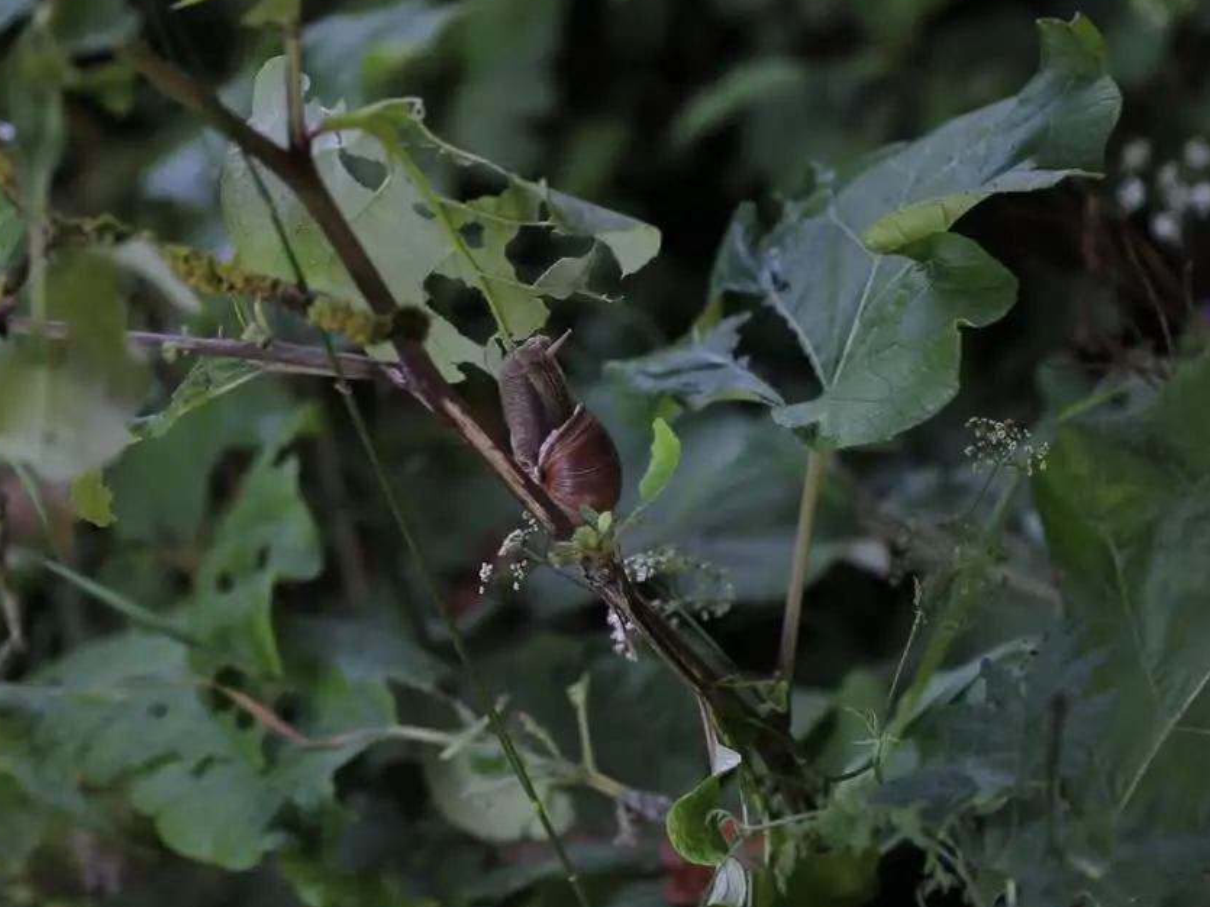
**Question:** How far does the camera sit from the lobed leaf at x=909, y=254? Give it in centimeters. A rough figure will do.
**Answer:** 63

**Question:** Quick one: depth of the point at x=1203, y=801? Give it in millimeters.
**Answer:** 633

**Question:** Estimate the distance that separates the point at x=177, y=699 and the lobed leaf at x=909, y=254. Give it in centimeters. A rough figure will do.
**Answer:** 29

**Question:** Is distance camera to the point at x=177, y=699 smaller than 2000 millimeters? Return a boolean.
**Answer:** True

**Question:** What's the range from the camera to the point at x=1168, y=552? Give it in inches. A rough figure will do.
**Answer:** 26

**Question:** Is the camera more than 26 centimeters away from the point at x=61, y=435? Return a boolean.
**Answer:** True

